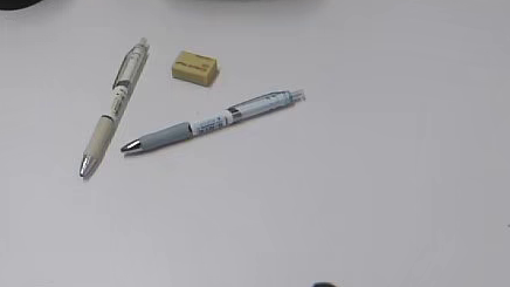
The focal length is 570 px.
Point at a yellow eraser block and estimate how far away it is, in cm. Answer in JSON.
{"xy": [193, 68], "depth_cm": 44.9}
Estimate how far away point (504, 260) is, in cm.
34.9
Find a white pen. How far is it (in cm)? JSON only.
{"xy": [133, 62], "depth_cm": 46.4}
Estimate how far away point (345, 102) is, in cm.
43.1
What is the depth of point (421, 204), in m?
0.376
